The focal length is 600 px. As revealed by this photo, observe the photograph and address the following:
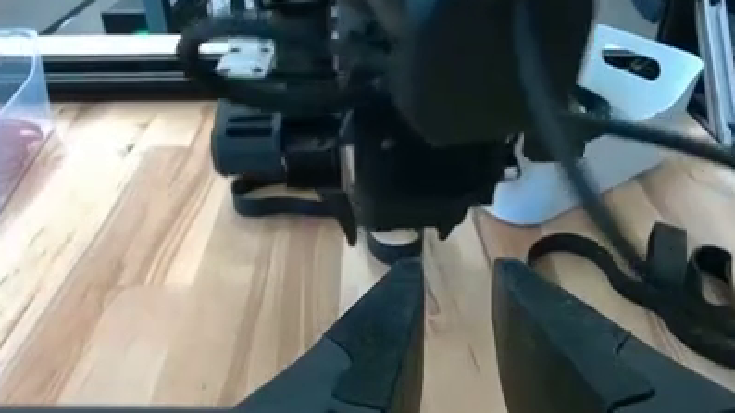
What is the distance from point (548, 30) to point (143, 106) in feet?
1.579

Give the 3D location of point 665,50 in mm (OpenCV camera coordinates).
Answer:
(235, -122, 451)

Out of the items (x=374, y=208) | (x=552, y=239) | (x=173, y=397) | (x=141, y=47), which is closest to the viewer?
(x=374, y=208)

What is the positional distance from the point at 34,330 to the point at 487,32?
29.9 centimetres

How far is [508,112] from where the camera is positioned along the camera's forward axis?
179 mm

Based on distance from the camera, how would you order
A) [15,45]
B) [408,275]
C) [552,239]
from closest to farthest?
[408,275], [552,239], [15,45]

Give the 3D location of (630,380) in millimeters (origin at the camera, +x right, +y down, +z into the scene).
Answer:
(28, 18, 62)

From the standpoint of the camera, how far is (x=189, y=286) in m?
0.363

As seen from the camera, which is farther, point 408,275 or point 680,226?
point 680,226

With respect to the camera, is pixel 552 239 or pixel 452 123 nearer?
pixel 452 123

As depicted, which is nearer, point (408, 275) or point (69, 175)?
point (408, 275)

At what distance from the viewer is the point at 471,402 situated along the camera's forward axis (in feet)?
0.945

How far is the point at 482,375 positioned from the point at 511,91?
0.571ft

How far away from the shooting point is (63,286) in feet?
1.203

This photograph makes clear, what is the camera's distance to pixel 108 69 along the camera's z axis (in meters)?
0.603

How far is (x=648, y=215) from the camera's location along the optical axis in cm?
40.6

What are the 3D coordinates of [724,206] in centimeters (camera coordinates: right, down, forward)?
(25.7, 0.0, 41.2)

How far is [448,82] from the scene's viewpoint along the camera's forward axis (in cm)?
16.7

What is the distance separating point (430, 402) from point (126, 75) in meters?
0.450

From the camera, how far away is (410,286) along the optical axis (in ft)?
0.300

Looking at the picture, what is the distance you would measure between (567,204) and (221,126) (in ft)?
0.785

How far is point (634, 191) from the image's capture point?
43.1 centimetres

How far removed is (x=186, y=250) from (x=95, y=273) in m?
0.053
